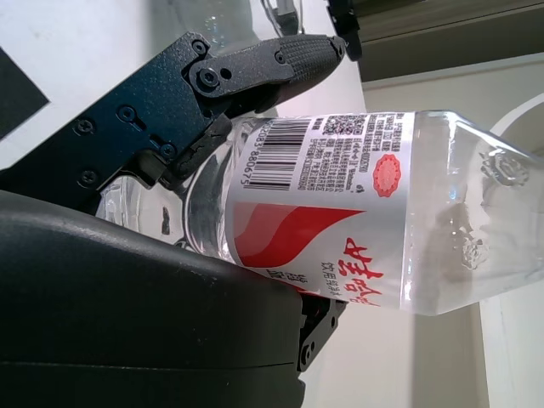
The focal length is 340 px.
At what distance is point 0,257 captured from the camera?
0.04m

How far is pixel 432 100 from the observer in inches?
33.61

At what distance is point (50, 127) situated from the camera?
0.18 metres

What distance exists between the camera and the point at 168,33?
0.25 m

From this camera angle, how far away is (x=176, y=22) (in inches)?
9.93

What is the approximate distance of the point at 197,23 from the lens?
0.877ft
